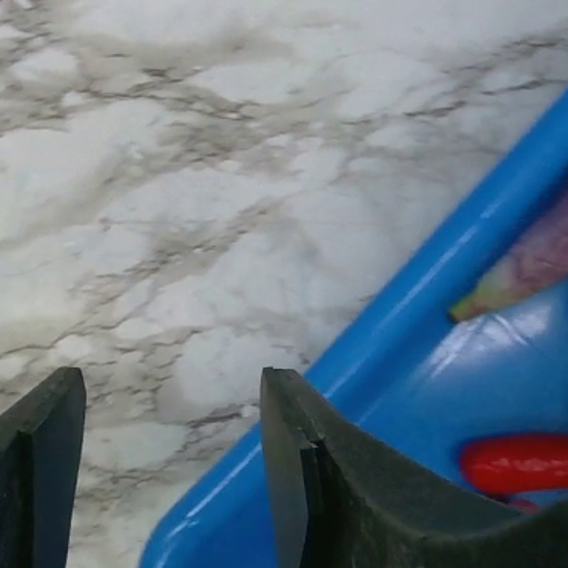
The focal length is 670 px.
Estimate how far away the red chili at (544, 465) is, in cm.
30.3
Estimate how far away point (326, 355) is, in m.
0.239
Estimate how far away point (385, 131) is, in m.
0.360
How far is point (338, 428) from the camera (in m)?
0.104
